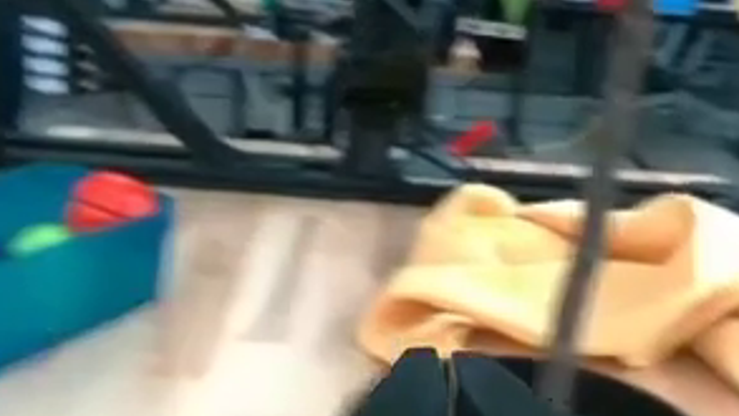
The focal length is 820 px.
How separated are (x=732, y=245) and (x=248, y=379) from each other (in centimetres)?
31.2

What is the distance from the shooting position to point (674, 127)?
4961 millimetres

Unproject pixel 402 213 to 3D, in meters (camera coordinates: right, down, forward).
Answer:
(0.029, 0.005, 0.734)

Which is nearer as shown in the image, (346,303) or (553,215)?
(346,303)

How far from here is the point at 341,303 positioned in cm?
55.8

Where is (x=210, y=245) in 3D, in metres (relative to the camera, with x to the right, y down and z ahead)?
(-0.122, 0.030, 0.635)

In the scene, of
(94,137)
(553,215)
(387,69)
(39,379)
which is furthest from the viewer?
(94,137)

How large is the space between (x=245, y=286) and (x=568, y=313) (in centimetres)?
38.4

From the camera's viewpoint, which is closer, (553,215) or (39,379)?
(39,379)

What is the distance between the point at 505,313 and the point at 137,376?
0.709 feet

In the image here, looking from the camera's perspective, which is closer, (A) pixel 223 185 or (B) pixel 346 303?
(B) pixel 346 303

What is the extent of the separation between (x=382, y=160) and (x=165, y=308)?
29.3cm

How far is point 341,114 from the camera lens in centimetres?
76.3

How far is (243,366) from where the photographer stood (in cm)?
46.9

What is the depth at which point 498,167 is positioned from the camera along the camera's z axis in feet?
2.695

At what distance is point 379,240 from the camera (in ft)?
2.200

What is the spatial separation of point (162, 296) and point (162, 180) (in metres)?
0.240

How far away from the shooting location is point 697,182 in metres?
0.835

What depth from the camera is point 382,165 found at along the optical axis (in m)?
0.764

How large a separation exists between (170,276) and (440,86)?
0.309m

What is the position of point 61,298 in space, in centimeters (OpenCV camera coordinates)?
(-17.2, 5.1, 46.2)

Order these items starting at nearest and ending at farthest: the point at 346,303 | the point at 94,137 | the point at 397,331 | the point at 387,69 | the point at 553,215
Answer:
the point at 397,331 → the point at 346,303 → the point at 553,215 → the point at 387,69 → the point at 94,137

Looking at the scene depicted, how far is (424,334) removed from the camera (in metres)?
0.477
